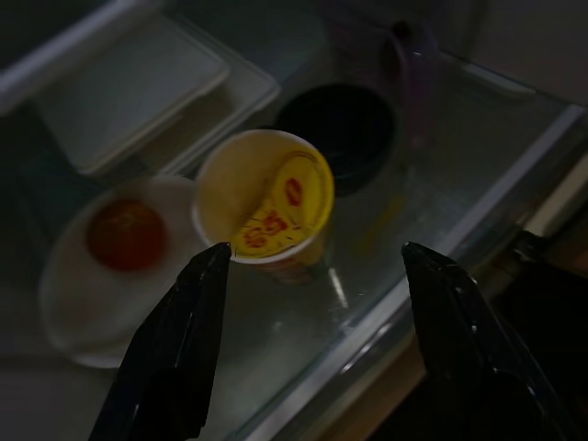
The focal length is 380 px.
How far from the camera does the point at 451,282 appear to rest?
0.266ft

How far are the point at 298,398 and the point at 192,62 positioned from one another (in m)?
0.281

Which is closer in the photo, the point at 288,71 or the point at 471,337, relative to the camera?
the point at 471,337

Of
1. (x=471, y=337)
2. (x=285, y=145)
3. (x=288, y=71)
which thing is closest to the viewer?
(x=471, y=337)

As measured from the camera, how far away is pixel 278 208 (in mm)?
242

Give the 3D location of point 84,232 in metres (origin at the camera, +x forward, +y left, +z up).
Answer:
(0.279, 0.159, -0.010)

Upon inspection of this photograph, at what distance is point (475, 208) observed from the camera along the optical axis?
0.308 metres

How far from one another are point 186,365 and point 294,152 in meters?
0.177

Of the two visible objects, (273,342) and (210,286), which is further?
(273,342)

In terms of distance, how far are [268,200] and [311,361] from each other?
0.398 ft

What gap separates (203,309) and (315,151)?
152mm

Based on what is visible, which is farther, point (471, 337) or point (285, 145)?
point (285, 145)

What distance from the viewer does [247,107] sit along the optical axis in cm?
33.4

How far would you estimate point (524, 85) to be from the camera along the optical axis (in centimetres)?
31.3

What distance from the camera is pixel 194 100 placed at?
0.311m

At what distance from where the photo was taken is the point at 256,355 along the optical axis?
276 millimetres

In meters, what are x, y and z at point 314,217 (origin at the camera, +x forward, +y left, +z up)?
(0.220, -0.010, 0.001)

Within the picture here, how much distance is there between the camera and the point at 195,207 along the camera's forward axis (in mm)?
226

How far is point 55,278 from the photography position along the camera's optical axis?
0.859 feet

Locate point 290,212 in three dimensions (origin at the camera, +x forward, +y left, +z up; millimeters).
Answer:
(236, 4, 4)

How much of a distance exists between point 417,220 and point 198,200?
0.603 feet

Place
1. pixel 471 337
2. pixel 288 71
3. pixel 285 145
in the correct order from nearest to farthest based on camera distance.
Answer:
1. pixel 471 337
2. pixel 285 145
3. pixel 288 71

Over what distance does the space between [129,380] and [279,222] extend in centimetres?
17.8
